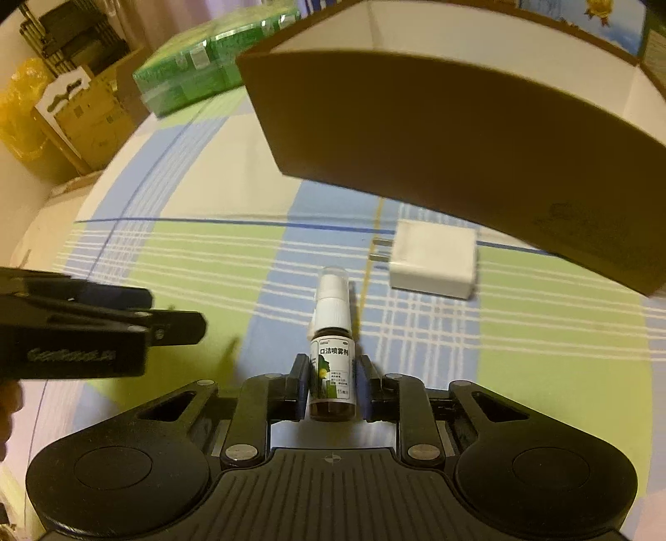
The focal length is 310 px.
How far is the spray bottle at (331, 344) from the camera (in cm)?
14.4
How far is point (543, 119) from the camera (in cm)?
11.1
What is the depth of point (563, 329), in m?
0.159
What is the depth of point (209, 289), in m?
0.222
